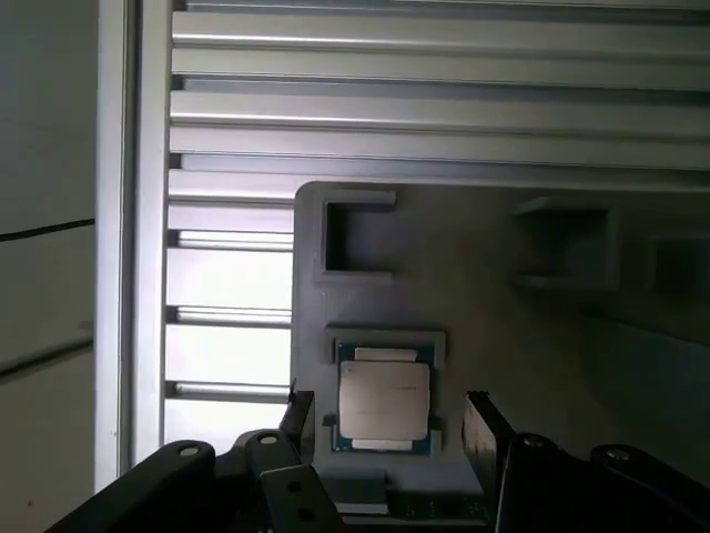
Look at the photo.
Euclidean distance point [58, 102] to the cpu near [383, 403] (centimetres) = 122.2
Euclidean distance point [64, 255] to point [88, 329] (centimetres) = 18.9
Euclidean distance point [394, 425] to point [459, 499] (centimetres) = 5.7
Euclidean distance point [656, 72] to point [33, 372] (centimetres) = 134.0
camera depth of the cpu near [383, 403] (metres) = 0.206
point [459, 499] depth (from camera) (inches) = 8.7
